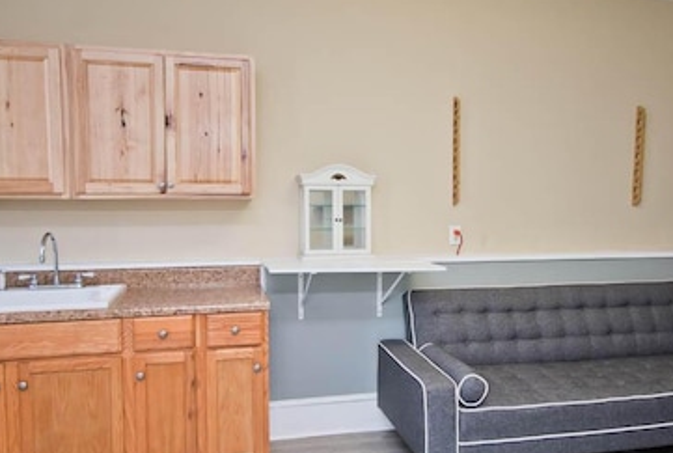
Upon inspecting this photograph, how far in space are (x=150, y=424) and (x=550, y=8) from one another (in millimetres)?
3297

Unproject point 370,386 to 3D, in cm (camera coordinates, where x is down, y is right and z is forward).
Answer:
(95, 20, 346)

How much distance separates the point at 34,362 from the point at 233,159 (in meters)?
1.27

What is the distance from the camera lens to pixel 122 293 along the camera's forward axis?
9.75ft

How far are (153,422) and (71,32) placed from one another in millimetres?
2012

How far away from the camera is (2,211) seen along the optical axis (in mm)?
3106

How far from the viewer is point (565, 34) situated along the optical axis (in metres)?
3.70

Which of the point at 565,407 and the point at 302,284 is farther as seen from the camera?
the point at 302,284

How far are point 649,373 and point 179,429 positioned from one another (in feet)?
7.96

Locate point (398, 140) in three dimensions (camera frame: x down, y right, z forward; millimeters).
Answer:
(-506, 371, 3498)

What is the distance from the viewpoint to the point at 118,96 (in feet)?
9.46

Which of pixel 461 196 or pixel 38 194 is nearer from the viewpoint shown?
pixel 38 194

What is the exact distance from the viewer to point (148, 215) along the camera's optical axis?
3.23 meters

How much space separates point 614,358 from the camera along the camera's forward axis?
343 centimetres

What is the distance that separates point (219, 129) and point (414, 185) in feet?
3.96

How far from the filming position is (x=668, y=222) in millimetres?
3915

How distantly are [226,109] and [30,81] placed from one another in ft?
2.88

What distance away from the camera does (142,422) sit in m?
2.66

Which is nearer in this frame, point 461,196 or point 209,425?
point 209,425

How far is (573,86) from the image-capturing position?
3.72 m

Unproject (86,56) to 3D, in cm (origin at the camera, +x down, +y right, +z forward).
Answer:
(-79, -116, 285)
